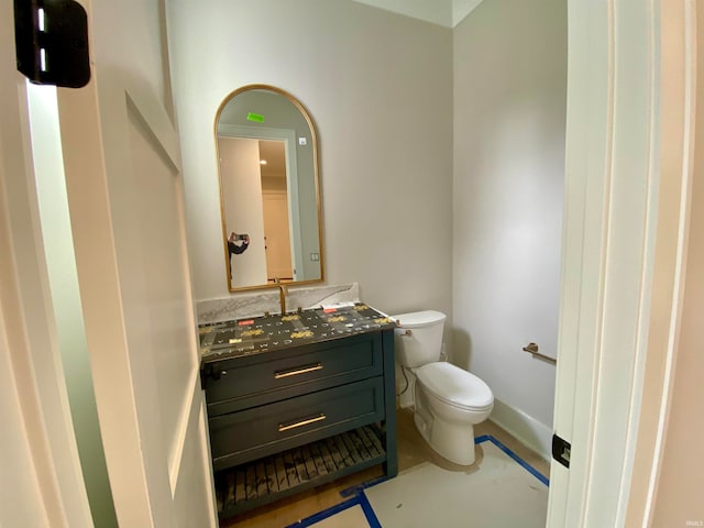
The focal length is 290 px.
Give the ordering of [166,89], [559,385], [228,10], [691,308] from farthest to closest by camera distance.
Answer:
[228,10] → [166,89] → [559,385] → [691,308]

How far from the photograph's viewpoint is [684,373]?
46cm

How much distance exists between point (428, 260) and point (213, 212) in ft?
4.64

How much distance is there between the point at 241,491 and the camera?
1367 millimetres

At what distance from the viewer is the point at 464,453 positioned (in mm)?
1603

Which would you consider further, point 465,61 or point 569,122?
point 465,61

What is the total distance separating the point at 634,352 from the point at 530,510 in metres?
1.39

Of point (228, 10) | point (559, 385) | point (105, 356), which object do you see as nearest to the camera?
point (105, 356)

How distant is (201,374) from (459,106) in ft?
7.12

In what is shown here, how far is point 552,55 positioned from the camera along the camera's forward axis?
1.42 metres

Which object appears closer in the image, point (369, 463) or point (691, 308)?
point (691, 308)

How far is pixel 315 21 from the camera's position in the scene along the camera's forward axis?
166 centimetres

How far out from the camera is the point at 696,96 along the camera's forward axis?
0.42 meters

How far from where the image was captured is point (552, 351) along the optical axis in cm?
156

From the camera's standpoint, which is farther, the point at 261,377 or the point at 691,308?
the point at 261,377

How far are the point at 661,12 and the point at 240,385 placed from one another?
1476mm

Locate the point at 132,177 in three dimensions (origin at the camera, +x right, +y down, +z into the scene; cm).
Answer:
(-30, -12, 40)

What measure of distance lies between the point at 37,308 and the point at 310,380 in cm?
120

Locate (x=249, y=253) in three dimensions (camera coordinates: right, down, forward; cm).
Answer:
(-58, -6, 166)

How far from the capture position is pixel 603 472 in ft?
1.62

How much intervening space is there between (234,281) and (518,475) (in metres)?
1.84

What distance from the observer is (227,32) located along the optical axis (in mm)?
1502

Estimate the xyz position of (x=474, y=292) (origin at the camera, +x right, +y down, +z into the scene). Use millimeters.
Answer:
(851, 195, 2031)
